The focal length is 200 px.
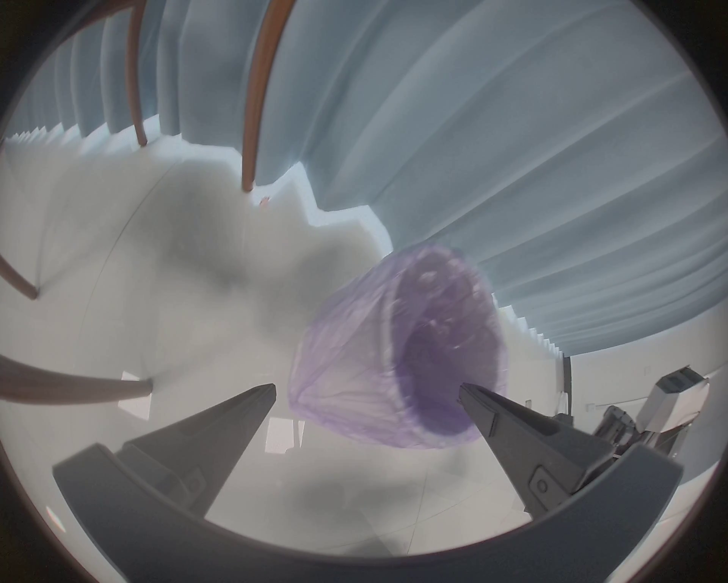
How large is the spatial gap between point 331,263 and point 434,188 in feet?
0.878

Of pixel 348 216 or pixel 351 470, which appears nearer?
pixel 351 470

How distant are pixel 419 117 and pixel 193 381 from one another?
55.1 cm

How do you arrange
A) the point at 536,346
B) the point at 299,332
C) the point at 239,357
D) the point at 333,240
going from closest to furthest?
the point at 239,357, the point at 299,332, the point at 333,240, the point at 536,346

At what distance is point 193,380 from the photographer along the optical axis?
0.238 meters

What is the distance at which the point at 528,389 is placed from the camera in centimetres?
80.5

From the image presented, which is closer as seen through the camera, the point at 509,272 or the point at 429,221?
the point at 429,221

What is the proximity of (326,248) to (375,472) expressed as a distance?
20.21 inches

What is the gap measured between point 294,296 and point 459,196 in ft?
1.209

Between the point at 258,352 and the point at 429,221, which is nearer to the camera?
the point at 258,352

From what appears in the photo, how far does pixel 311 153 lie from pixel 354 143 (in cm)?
17.0

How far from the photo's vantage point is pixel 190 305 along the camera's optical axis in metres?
0.267

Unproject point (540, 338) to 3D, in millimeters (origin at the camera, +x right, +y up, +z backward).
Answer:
(1229, -320, -1060)

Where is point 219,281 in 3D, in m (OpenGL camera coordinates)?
(-0.256, 0.019, -0.302)

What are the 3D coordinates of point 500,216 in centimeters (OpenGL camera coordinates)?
(30.3, 16.6, -36.5)

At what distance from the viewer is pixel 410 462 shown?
0.381 meters

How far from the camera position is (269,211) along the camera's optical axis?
1.270 ft

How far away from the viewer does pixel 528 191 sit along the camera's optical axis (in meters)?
0.298

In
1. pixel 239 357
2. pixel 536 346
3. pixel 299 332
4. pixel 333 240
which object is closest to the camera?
pixel 239 357

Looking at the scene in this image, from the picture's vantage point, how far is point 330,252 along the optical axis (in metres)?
0.440

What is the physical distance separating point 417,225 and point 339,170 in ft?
0.666

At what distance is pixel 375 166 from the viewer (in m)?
0.335

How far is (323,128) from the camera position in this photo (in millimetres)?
332
